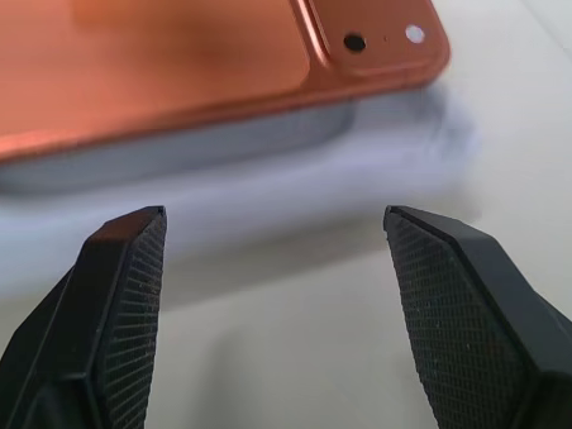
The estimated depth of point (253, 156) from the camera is 17.4 centimeters.
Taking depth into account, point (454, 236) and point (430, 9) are 11.5 centimeters apart.
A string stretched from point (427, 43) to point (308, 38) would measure 4.1 centimeters.
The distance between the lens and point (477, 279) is 7.2 centimeters.
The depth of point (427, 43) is 16.3 centimeters.
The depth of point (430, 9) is 16.8 centimeters.
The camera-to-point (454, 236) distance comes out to 8.1 centimeters.
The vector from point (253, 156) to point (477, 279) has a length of 11.2 centimeters.
